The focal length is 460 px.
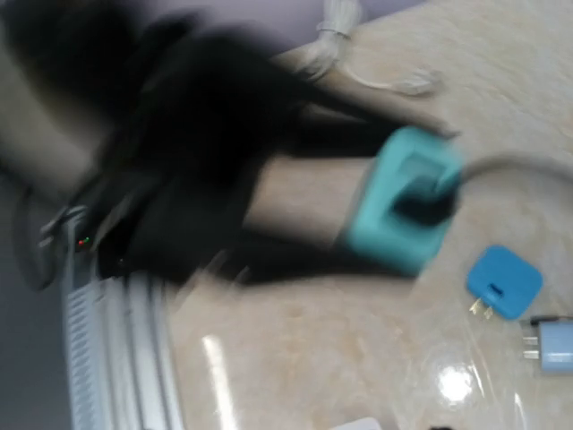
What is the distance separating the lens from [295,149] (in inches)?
7.24

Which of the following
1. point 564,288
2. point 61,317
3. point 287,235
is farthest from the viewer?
point 61,317

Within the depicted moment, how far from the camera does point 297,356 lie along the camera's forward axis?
437 mm

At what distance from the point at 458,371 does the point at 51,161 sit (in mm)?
378

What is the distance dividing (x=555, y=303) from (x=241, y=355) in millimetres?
315

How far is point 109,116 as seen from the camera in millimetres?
138

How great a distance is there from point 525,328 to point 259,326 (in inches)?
10.36

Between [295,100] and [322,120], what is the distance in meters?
0.015

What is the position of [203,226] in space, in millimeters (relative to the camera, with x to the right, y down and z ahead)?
(-21, 3, 124)

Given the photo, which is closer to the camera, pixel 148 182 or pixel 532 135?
pixel 148 182

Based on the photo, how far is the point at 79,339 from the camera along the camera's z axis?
0.500 meters

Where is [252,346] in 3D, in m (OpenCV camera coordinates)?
(-0.030, 0.132, 0.452)

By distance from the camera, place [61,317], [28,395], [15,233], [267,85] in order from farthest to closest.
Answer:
[15,233]
[61,317]
[28,395]
[267,85]

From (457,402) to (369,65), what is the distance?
445 mm

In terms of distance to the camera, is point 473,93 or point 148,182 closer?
point 148,182

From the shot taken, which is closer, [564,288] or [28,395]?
[564,288]

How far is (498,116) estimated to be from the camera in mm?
520

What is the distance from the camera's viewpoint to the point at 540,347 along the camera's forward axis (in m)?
0.363

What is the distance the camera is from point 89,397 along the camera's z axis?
459mm

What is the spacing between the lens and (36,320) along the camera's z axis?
0.528m

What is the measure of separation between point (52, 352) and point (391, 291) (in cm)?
39.7

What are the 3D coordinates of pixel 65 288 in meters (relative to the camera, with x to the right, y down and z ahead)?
(-0.274, 0.093, 0.543)

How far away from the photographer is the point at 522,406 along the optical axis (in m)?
0.362
